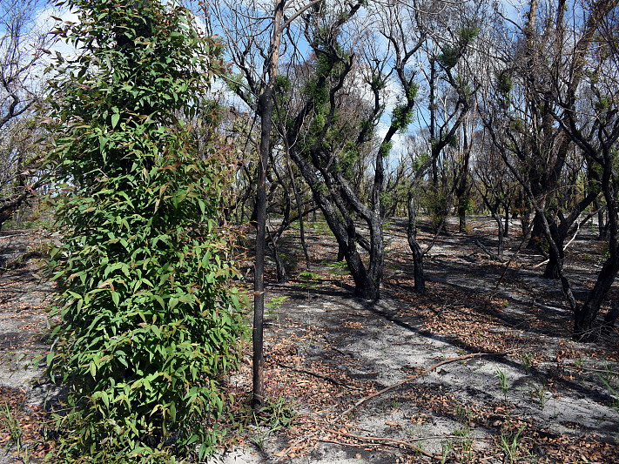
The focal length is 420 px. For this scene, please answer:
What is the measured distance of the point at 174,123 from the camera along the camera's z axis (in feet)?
12.1

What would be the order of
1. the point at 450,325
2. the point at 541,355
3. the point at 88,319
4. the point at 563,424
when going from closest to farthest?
the point at 88,319
the point at 563,424
the point at 541,355
the point at 450,325

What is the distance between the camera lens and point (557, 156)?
398 inches

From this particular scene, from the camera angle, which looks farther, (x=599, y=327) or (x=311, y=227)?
(x=311, y=227)

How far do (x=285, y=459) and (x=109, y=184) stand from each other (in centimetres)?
287

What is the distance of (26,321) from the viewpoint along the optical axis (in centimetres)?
831

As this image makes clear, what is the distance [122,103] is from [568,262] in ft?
46.6

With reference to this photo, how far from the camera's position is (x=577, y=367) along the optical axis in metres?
5.67

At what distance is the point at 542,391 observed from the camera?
16.3 ft

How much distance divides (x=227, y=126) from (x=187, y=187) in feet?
32.7

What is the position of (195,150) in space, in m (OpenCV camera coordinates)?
(-0.99, -0.71, 3.69)

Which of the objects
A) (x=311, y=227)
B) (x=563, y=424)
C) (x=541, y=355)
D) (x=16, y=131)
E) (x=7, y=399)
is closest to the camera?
(x=563, y=424)

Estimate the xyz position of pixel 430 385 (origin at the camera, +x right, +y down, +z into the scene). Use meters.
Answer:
(1.57, 1.98, 5.43)

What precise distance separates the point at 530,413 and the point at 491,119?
5.58 metres

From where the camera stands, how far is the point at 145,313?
127 inches

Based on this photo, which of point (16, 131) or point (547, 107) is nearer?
point (547, 107)

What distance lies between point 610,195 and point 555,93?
5.99 ft

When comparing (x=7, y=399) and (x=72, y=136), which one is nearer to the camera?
(x=72, y=136)

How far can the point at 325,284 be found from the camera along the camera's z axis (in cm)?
1156

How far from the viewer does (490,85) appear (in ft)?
27.5

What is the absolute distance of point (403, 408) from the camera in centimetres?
487

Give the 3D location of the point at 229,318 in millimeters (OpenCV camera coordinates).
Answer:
(-684, 738, 3634)

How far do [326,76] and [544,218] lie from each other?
5.15 meters
